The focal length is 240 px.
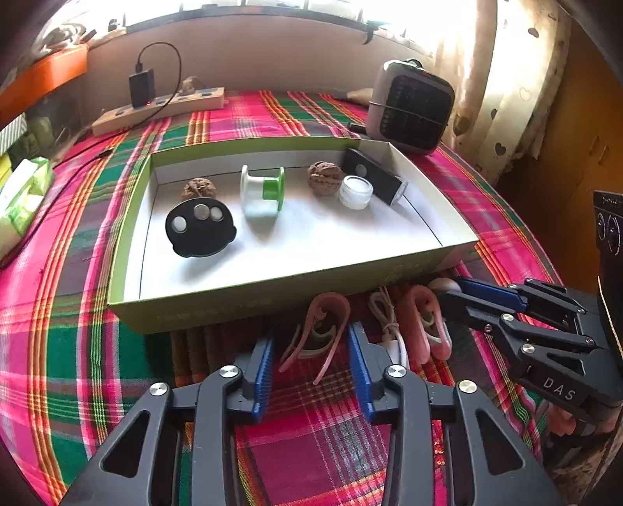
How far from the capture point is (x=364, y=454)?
0.092m

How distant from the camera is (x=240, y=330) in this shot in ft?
0.403

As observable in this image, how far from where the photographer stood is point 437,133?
0.268m

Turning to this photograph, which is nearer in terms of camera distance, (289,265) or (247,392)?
(247,392)

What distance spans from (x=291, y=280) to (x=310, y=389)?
58 millimetres

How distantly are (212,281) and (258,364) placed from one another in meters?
0.069

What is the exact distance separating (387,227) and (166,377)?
190 mm

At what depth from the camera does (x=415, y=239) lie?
18.9 centimetres

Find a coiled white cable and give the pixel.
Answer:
(389,331)

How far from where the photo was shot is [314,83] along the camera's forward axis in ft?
1.473

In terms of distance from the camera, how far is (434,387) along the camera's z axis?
0.071 m

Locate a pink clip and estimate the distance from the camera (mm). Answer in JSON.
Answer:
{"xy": [317, 331], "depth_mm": 126}

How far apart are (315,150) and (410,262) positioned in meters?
0.143

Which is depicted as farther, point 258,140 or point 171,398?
point 258,140

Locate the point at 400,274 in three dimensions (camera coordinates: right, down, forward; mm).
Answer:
(56, 6, 143)

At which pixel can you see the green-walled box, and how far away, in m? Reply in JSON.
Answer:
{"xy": [129, 234], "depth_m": 0.111}

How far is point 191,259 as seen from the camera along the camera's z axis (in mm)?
140

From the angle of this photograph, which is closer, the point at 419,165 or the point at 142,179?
the point at 142,179

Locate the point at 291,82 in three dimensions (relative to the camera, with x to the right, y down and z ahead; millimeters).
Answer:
(-43, -417, 434)

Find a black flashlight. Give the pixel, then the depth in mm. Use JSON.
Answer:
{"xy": [374, 175], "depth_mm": 204}

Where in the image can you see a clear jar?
[355, 192]

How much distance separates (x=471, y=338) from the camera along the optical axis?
0.142 m
